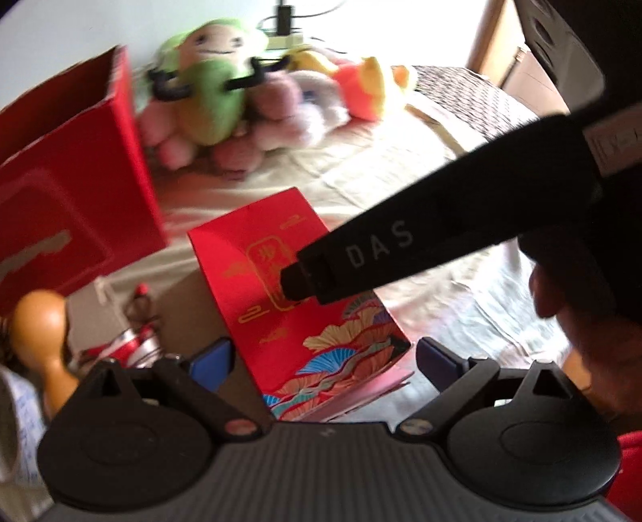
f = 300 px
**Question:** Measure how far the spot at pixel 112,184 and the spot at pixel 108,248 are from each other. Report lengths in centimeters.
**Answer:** 6.1

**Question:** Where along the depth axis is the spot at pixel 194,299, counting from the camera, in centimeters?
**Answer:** 20.6

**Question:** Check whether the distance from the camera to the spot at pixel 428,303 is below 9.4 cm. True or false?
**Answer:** false

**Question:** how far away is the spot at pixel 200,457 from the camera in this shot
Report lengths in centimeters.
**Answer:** 4.7

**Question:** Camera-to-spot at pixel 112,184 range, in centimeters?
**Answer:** 14.7

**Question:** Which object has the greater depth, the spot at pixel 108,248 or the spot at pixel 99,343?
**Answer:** spot at pixel 108,248

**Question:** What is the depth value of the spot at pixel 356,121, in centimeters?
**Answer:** 35.2

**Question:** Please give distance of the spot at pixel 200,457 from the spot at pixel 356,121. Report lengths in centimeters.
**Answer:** 38.1

